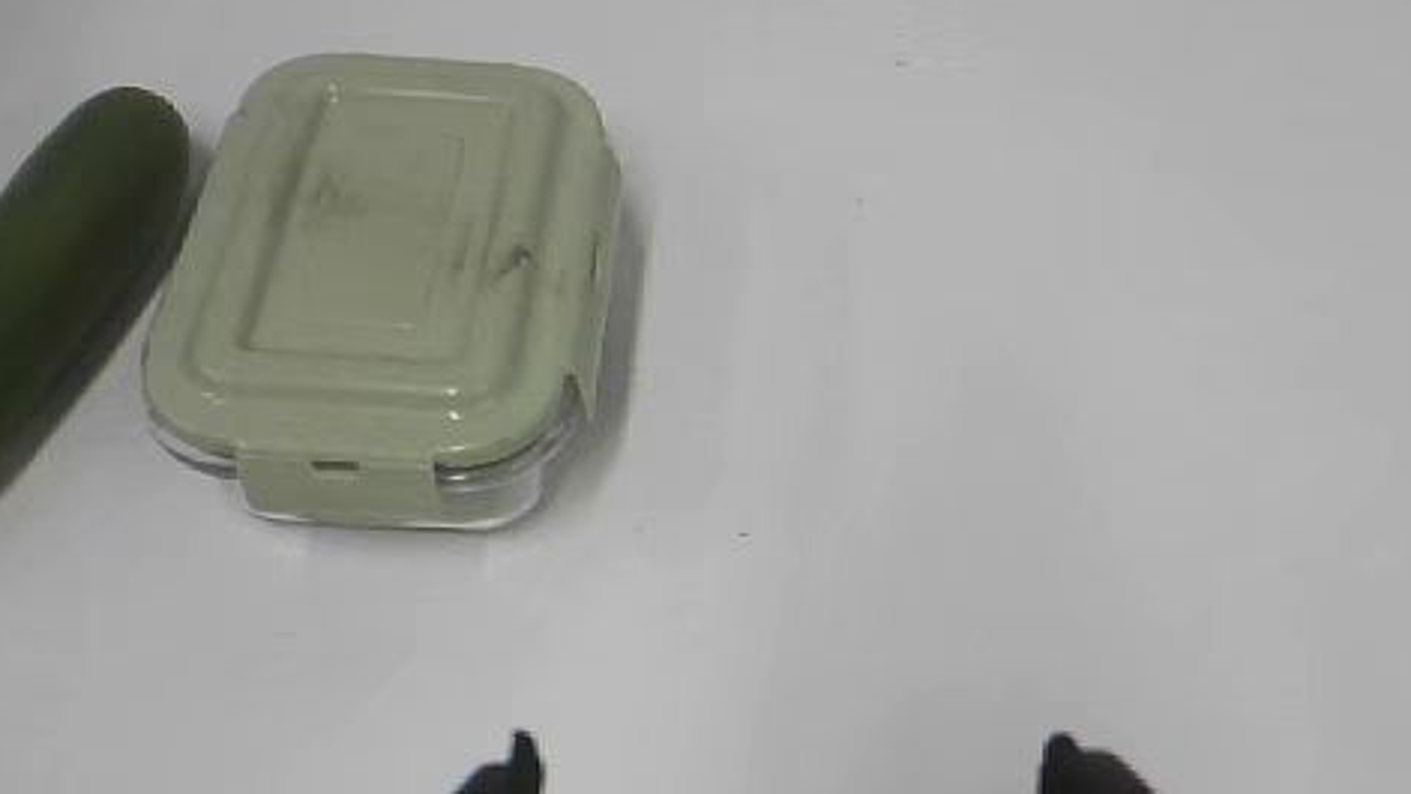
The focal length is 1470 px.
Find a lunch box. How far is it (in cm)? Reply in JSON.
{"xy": [384, 277], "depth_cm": 36.3}
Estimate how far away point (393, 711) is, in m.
0.36
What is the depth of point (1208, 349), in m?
0.44
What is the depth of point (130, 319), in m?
0.43
